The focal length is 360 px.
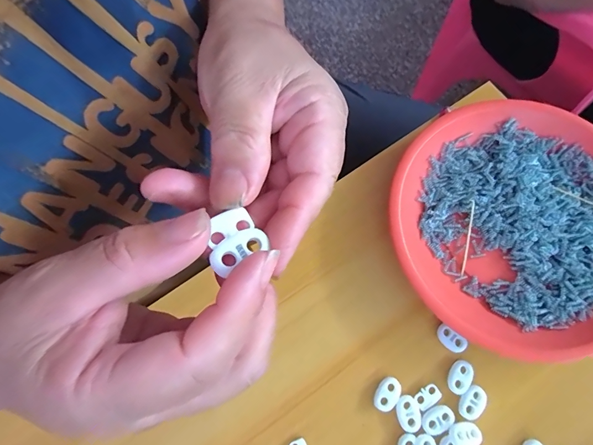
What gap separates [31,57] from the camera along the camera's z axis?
17.4cm

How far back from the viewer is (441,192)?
10.80 inches

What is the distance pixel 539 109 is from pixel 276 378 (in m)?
0.29

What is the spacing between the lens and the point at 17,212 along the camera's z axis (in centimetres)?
18.8

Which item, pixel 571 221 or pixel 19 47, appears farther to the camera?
pixel 571 221

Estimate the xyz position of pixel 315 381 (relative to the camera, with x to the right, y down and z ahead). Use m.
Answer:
(0.014, 0.111, 0.251)

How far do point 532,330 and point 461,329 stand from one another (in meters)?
0.05

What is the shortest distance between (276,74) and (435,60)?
2.911ft

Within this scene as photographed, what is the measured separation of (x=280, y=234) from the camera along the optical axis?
13.5cm

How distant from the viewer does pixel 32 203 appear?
7.54 inches

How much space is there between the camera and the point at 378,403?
0.791 feet

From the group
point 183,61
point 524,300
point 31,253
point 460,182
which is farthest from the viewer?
point 460,182

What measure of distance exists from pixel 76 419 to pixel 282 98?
0.13 m

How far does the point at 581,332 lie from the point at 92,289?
283 millimetres

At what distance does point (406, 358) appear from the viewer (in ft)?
0.81

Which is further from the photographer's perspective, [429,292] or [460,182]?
[460,182]

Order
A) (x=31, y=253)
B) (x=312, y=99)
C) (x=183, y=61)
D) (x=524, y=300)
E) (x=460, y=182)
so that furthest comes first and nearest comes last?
(x=460, y=182) → (x=524, y=300) → (x=183, y=61) → (x=31, y=253) → (x=312, y=99)

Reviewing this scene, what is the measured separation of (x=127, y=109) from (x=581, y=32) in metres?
0.47

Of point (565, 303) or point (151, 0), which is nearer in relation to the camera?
point (151, 0)

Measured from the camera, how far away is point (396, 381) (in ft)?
0.80

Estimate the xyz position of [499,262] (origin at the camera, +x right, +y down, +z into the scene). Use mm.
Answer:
(156, 30, 259)

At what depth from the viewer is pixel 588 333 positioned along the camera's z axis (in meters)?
0.22

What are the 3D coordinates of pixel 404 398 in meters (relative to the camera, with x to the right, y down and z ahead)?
(0.075, 0.121, 0.240)
